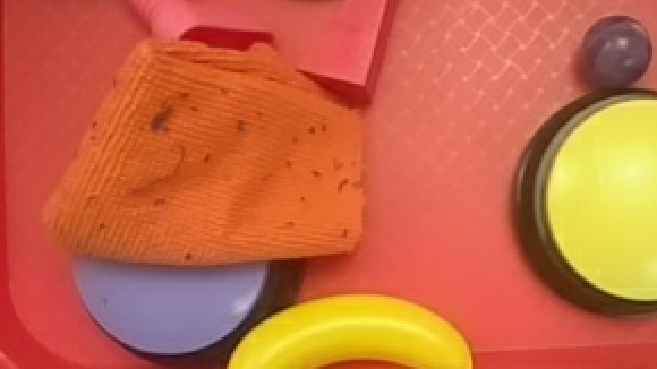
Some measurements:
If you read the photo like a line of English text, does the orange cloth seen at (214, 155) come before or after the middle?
before

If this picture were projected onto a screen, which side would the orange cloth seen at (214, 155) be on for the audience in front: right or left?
left

